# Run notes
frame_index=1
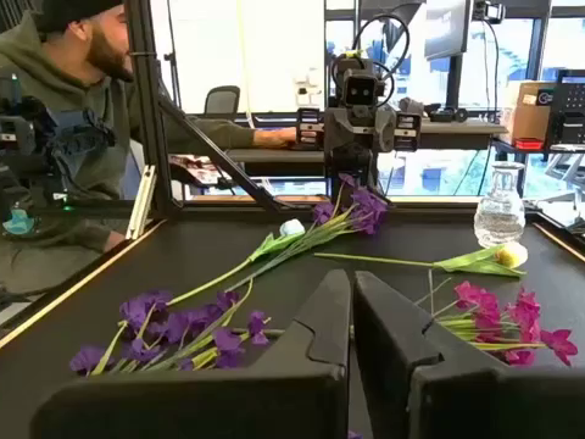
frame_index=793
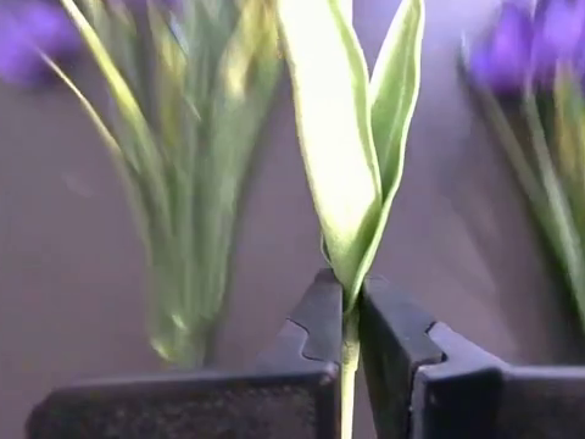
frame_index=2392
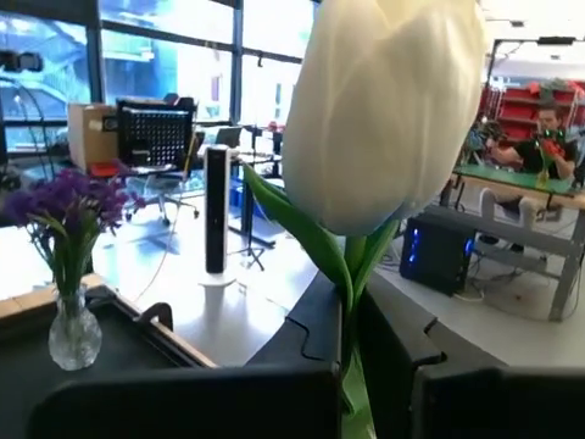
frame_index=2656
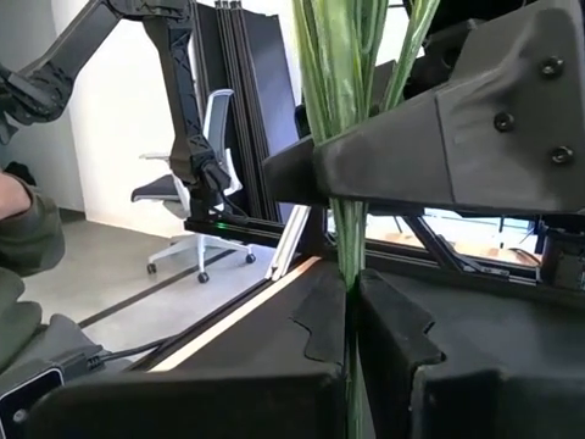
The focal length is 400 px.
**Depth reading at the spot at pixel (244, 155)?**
3.04 meters

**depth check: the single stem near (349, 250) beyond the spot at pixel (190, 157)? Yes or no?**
No

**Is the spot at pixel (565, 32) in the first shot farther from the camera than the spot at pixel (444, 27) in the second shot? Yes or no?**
Yes

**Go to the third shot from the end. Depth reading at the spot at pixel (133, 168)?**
0.16 meters

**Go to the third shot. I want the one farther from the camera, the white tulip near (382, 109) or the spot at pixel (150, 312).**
The spot at pixel (150, 312)

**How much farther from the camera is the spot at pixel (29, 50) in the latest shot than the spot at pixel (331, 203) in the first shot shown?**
2.69 meters

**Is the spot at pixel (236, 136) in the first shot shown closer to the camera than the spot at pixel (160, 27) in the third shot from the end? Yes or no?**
No

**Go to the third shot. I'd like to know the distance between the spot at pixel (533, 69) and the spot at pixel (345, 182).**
4.98 meters

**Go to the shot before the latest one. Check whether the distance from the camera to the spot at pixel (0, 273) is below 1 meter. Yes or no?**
No

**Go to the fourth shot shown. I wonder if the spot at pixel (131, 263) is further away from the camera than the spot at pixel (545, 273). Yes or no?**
Yes

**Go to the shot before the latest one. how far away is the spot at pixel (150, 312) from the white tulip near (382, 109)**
0.80 meters

